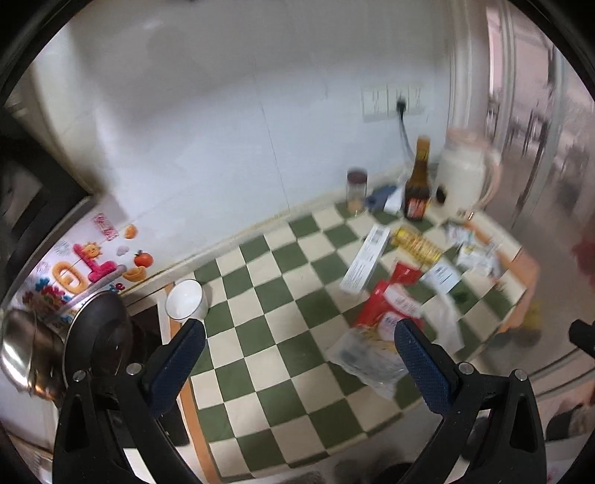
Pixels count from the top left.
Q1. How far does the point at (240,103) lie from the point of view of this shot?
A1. 389 mm

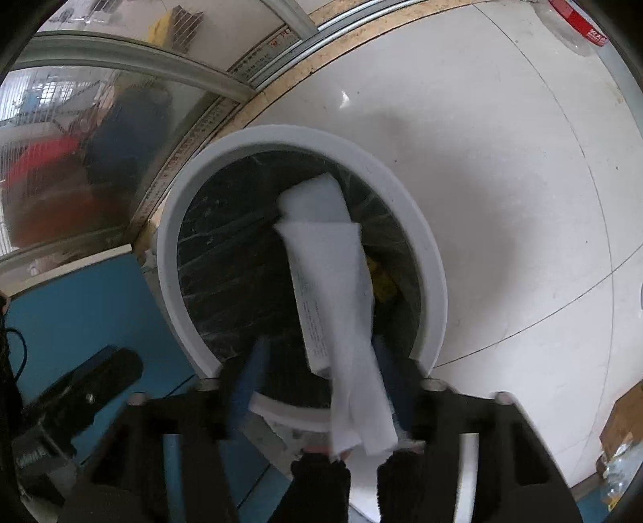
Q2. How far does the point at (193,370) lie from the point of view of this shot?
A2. 522 mm

